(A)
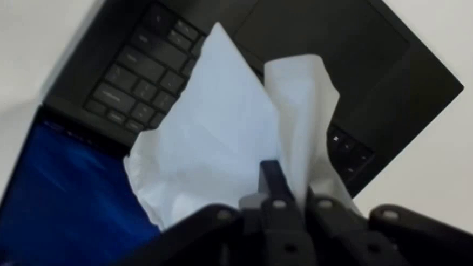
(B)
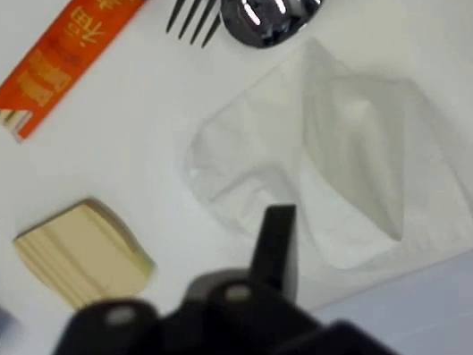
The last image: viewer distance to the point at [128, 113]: 37 cm
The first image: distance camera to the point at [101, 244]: 31 cm
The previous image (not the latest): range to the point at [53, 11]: 29 cm
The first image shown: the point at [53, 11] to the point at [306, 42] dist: 21 cm
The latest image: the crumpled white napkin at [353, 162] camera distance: 36 cm
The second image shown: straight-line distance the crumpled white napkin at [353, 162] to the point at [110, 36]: 14 cm
